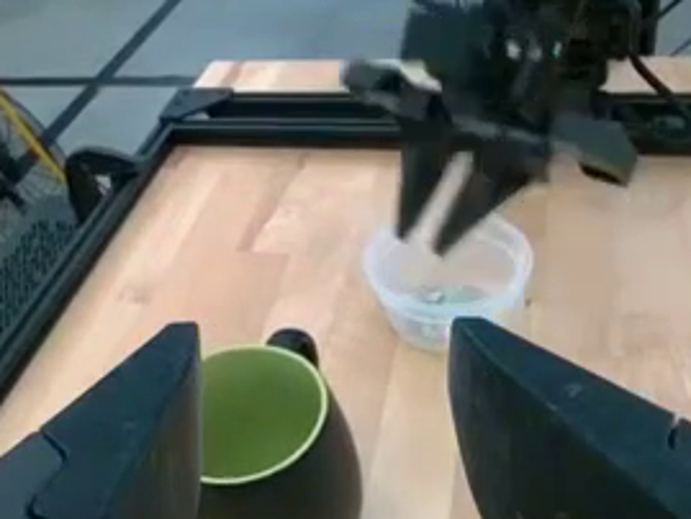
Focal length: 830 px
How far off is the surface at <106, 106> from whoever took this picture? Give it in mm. 2797 millimetres
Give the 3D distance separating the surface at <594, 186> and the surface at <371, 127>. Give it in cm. 19.9 centimetres
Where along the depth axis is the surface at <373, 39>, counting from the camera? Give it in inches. 118.0 inches
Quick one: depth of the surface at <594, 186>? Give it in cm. 68.3 centimetres
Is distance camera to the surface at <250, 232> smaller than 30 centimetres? No
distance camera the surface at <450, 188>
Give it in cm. 53.4 centimetres
